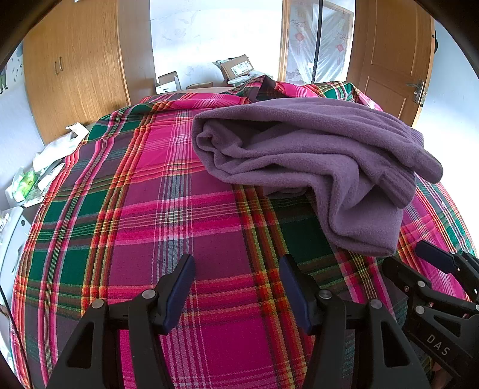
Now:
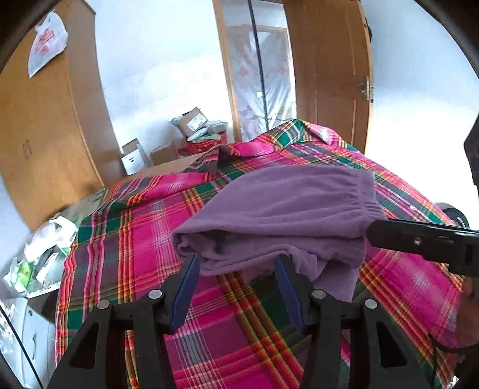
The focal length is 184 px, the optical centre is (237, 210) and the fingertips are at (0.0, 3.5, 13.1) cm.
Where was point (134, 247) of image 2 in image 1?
[146, 144]
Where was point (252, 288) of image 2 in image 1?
[272, 204]
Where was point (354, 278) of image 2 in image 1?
[399, 218]
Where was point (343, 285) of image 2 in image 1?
[388, 222]
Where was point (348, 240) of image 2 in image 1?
[399, 166]
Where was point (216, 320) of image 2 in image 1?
[218, 229]
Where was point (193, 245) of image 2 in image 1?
[216, 137]
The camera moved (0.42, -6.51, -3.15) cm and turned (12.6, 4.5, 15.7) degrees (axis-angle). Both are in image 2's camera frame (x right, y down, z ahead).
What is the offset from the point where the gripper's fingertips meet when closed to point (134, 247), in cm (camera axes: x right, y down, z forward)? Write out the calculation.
Match in image 1: (146, 144)
Lens distortion: too large to triangulate
Depth by eye ≈ 26.3 cm
Right of the camera ≈ -17.0 cm
Down from the camera ≈ 6.2 cm
Offset = (right, down, depth) - fingertips = (-17.0, 6.2, 26.3) - (0.0, 3.5, 13.1) = (-17.0, 2.7, 13.2) cm
Between the fingers? no
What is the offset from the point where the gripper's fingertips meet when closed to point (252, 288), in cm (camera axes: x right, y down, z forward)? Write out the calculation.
Match in image 1: (272, 204)
Lens distortion: too large to triangulate
Depth by eye ≈ 19.3 cm
Right of the camera ≈ 1.7 cm
Down from the camera ≈ 8.9 cm
Offset = (right, down, depth) - fingertips = (1.7, 8.9, 19.3) - (0.0, 3.5, 13.1) = (1.7, 5.4, 6.2) cm
Between the fingers? no
